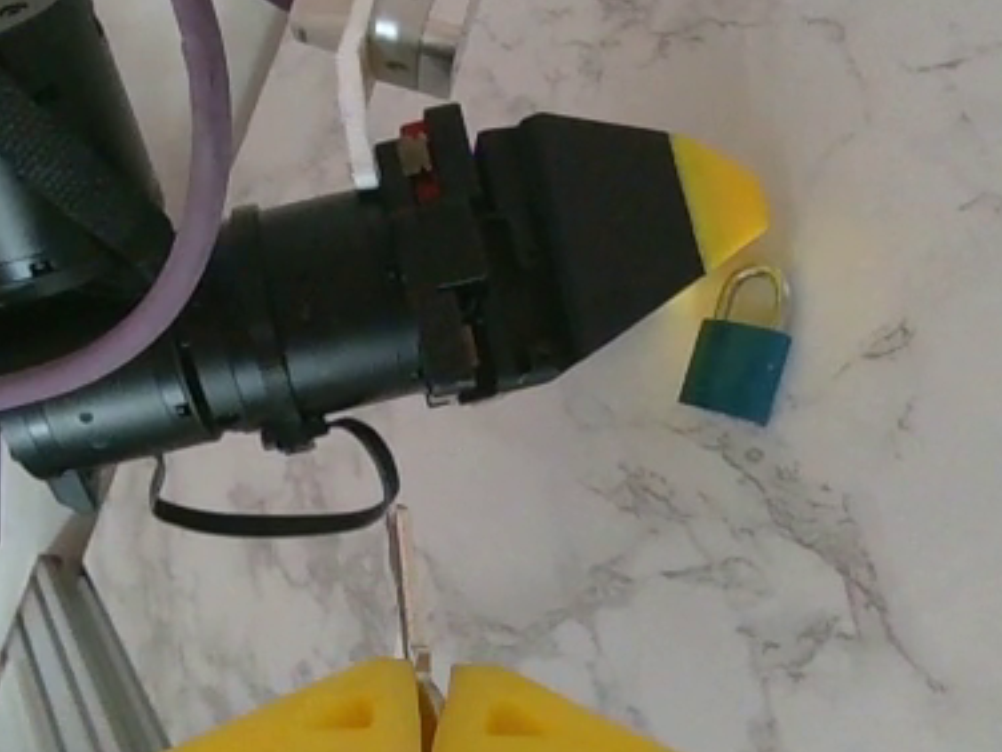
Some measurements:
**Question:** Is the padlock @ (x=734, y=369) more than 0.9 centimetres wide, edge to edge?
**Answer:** yes

